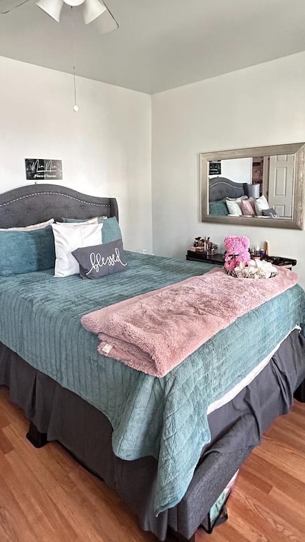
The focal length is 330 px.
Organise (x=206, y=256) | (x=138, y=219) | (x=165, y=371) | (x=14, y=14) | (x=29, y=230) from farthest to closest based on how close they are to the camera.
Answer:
(x=138, y=219) > (x=206, y=256) > (x=29, y=230) > (x=14, y=14) > (x=165, y=371)

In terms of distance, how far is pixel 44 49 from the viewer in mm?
2445

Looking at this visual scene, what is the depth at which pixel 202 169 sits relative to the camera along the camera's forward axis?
3.62 metres

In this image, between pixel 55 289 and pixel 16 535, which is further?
pixel 55 289

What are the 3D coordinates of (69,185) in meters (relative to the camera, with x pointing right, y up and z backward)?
(-0.88, 0.90, -3.31)

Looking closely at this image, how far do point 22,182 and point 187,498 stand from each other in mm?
2658

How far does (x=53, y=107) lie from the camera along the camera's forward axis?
3.00 m

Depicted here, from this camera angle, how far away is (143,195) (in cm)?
416

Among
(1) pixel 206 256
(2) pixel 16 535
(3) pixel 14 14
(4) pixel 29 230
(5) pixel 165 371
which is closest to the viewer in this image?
(5) pixel 165 371

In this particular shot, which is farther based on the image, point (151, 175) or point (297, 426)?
point (151, 175)

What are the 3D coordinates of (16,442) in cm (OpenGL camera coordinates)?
(-79, -97, -198)

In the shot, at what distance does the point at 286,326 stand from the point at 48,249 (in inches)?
71.0

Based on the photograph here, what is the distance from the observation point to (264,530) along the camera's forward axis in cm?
158

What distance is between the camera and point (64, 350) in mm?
1644

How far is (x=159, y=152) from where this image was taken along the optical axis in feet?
13.2

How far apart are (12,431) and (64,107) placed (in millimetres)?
2800

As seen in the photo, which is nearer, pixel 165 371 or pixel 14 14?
pixel 165 371

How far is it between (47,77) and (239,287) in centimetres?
264

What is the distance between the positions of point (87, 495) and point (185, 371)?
90 cm

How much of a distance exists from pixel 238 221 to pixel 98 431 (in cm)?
254

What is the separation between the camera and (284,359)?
2.07m

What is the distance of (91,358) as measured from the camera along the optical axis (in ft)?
4.94

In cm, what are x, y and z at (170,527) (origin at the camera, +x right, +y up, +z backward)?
(6, -91, -132)
